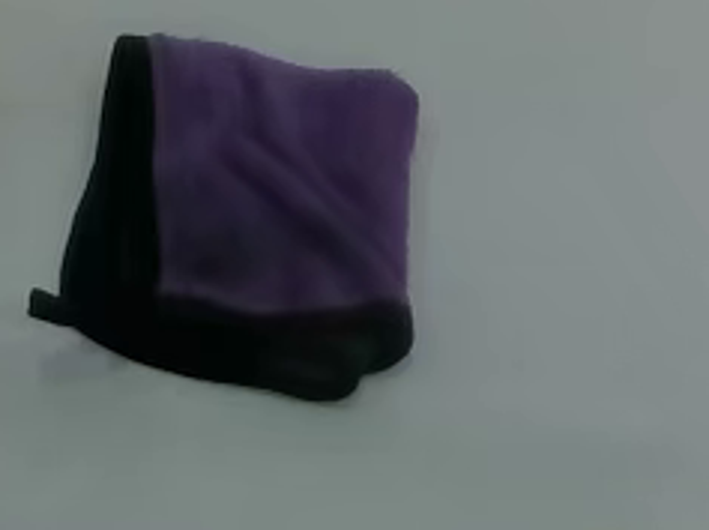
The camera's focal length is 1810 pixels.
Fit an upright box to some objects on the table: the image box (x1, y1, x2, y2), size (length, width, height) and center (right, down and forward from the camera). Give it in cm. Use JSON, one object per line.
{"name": "purple cloth", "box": [150, 36, 419, 314], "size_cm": [10.0, 8.8, 2.0], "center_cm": [-2.7, -2.5, 60.3]}

